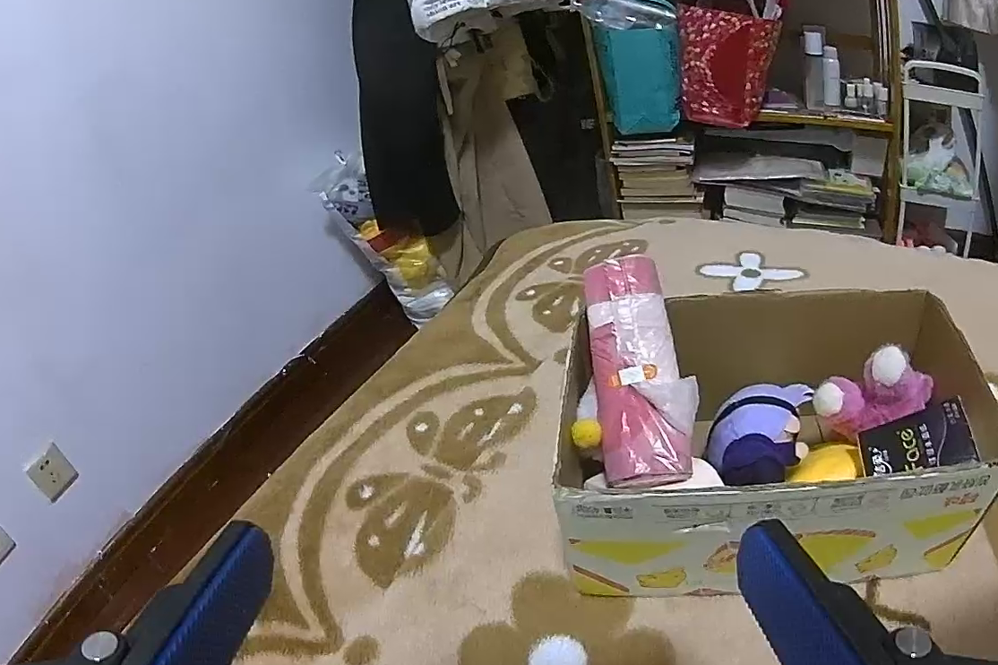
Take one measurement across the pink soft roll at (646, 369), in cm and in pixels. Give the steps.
Actual size: about 4.7 cm
Edge pixels: (594, 376), (678, 366)
Apparent size = sqrt((678 - 594)^2 + (376 - 366)^2) = 85 px
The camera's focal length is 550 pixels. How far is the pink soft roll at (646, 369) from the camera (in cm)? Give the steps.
Depth = focal length * actual size / apparent size = 550 * 4.7 / 85 = 30.4 cm
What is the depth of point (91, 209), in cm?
78.7
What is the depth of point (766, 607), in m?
0.091
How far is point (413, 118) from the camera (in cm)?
106.7
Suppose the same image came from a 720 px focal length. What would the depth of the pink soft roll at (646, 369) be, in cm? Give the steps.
Depth = focal length * actual size / apparent size = 720 * 4.7 / 85 = 39.8 cm
